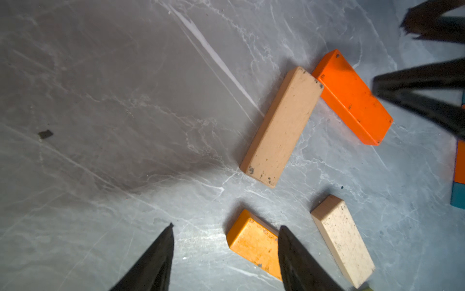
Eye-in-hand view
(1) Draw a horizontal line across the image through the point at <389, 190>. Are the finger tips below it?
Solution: Yes.
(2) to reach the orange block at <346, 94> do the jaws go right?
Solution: yes
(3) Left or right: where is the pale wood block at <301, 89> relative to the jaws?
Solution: Right, as far as I can tell.
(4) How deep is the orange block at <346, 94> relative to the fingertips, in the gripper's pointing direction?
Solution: Something like 7.9cm.
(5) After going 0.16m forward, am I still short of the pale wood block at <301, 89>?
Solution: no
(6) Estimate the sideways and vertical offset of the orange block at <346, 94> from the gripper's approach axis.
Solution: The gripper should go 10.1cm to the right and 6.0cm up.
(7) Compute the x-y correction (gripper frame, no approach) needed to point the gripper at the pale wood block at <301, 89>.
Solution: Shift 5.8cm to the right and 6.6cm up.
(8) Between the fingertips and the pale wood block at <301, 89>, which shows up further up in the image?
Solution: The pale wood block at <301, 89> is further up in the image.
